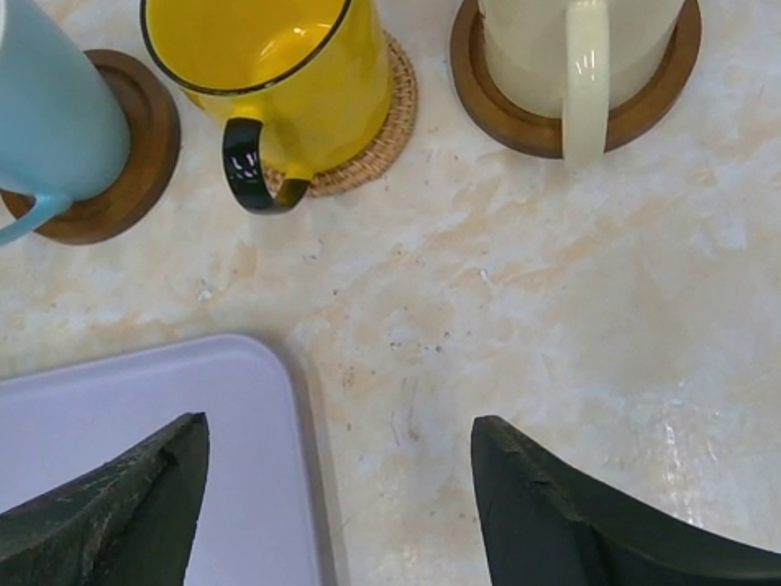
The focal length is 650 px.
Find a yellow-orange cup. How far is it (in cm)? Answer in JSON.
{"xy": [266, 28], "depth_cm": 30.8}
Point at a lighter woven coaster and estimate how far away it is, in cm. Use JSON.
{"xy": [383, 151], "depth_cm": 30.6}
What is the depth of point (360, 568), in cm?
28.3
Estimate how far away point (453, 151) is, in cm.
30.5
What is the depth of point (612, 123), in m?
0.279
